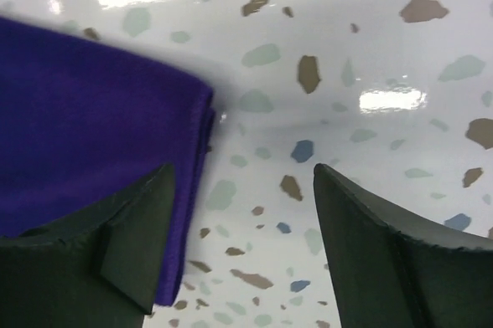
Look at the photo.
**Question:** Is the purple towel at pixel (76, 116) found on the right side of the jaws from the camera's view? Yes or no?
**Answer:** No

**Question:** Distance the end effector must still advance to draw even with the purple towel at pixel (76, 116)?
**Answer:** 60 millimeters

